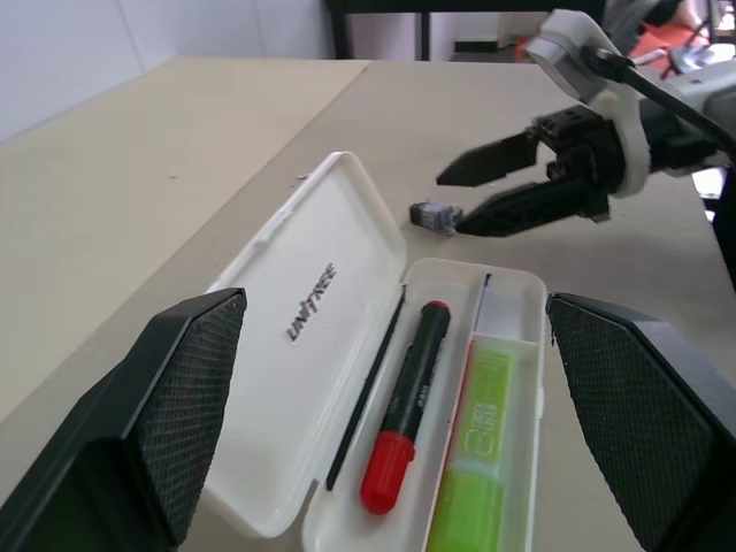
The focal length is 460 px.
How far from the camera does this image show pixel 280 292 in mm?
212

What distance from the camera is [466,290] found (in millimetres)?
308

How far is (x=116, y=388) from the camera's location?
0.061 metres

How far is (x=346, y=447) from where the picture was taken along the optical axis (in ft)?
0.737

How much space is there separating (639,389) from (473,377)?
0.563 ft

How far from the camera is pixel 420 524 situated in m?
0.196

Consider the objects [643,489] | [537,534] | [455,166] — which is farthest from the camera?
[455,166]

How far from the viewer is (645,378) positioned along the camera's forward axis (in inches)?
2.68

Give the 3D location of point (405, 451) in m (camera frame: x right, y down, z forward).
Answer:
(0.017, 0.081, 0.208)

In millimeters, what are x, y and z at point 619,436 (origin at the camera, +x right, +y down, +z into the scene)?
(42, 26, 74)

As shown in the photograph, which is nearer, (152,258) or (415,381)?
(415,381)

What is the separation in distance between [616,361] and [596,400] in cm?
1.1

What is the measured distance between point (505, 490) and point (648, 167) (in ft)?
0.625

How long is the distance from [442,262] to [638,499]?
0.251m

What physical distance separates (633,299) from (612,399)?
25.2 cm

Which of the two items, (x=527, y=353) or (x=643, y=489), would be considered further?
(x=527, y=353)

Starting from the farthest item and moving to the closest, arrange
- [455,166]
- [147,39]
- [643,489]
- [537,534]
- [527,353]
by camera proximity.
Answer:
1. [147,39]
2. [455,166]
3. [527,353]
4. [537,534]
5. [643,489]

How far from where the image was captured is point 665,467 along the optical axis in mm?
64

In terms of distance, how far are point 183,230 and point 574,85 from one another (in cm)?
32.2

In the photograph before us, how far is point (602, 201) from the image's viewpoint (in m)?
0.267

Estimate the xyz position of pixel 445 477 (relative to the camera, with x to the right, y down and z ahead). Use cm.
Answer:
(3.4, 8.9, 19.9)

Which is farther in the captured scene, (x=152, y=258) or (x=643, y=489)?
(x=152, y=258)

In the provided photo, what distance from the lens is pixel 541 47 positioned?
0.769 ft
